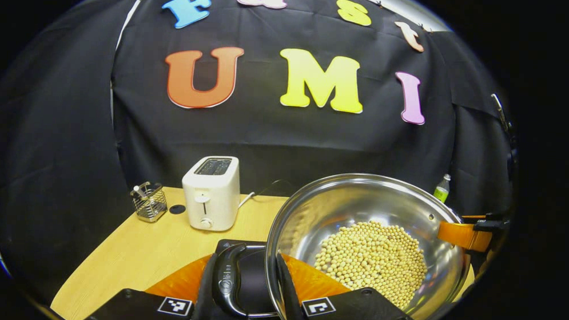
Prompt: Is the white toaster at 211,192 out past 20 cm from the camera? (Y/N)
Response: Y

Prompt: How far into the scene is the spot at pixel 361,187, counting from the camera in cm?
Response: Around 23.8 cm.

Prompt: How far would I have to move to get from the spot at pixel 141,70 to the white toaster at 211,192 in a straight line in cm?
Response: Roughly 65.1 cm.

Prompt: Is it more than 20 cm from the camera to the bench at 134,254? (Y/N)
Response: Y

